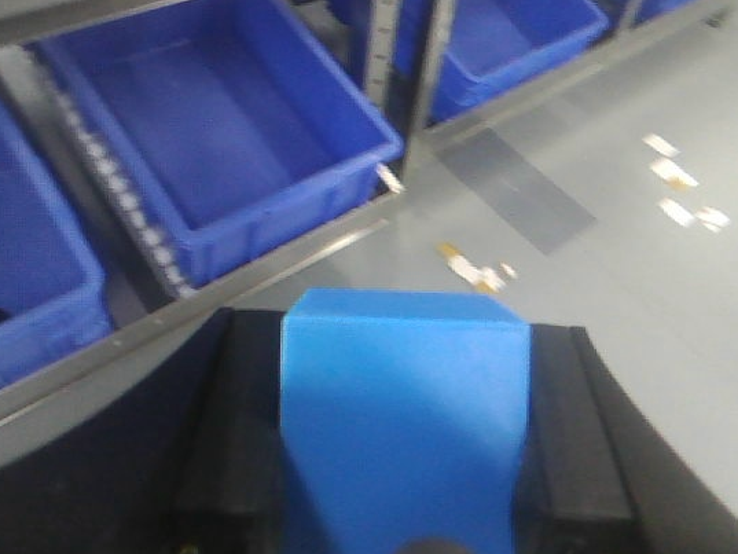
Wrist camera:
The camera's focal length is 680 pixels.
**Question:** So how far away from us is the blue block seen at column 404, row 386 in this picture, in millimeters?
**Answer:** about 99 mm

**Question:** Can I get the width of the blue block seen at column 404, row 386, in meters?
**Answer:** about 0.04 m

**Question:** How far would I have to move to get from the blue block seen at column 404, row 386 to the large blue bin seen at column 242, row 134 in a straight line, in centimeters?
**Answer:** about 109 cm

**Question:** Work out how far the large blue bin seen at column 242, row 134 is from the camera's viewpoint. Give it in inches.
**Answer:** about 45 in

